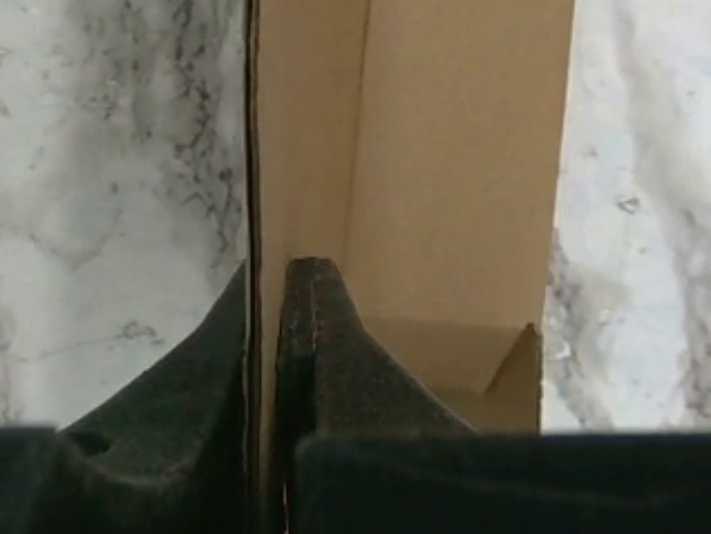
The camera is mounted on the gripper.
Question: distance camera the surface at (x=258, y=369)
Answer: 96 millimeters.

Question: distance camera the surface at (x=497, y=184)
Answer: 208 millimeters.

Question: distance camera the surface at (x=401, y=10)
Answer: 195 millimeters.

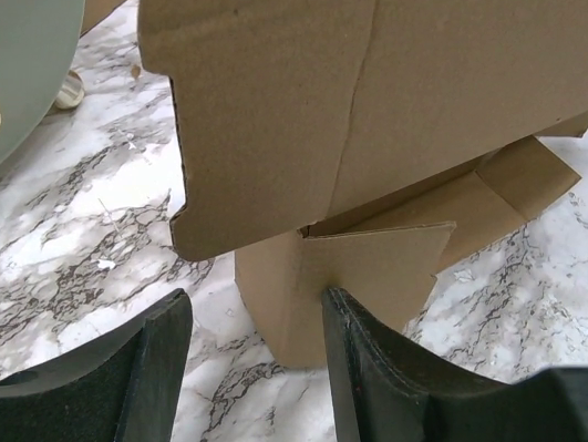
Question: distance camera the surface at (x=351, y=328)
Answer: 103 millimeters.

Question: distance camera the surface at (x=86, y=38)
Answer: 332 millimeters.

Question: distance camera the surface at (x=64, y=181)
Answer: 247 millimeters.

